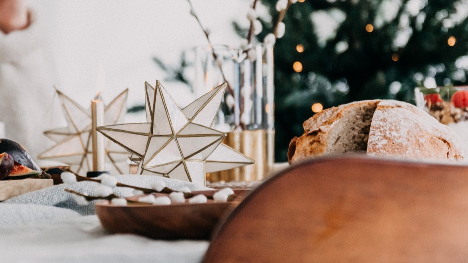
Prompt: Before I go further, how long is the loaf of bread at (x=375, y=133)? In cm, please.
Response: 22.2cm.

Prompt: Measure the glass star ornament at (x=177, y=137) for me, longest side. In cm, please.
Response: 21.8cm.

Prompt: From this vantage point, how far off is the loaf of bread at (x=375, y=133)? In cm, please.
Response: 109.4cm.

